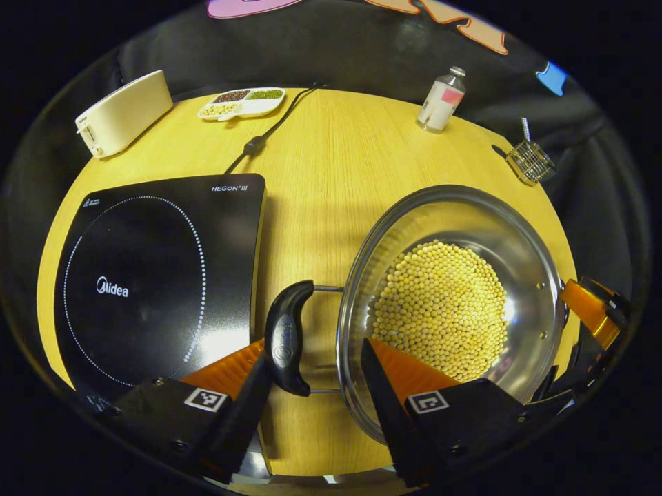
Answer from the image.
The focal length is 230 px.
**What distance separates the spot at [135, 286] from the camera, in millimeters? No need to be exact. Spell it out.**
One hundred twenty-four millimetres

**For the log: distance between the spot at [151, 153] and the small bottle at pixel [440, 100], in millimeters? No need to be exact. Spell it out.**
Five hundred thirty millimetres

**closest to cam between the spot at [497, 345] and the spot at [342, 160]?**
The spot at [497, 345]

**Looking at this photo, what's the depth of the black induction cooktop at pixel [156, 268], in millimeters? No need to be exact. Spell it out.**
One hundred thirty-four millimetres

**Can you tell me whether the spot at [501, 249] or the spot at [151, 153] is closer to the camera?**
The spot at [501, 249]

**distance camera the small bottle at pixel [440, 100]
Give it in millimeters. No need to be exact. Spell it out.**
Two hundred seventy-eight millimetres

